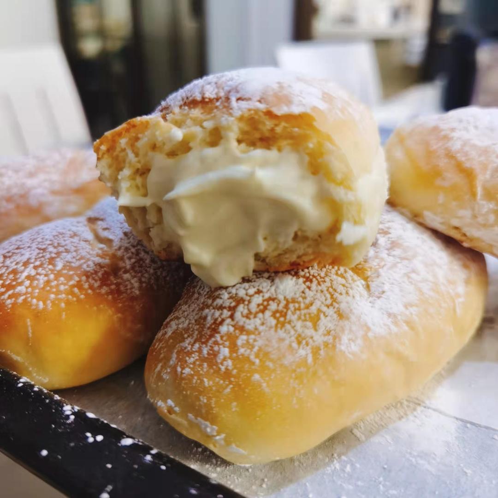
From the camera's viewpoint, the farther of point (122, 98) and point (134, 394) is point (122, 98).
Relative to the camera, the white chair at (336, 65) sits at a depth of 284.7 cm.
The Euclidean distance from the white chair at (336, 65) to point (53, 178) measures 189.7 cm.
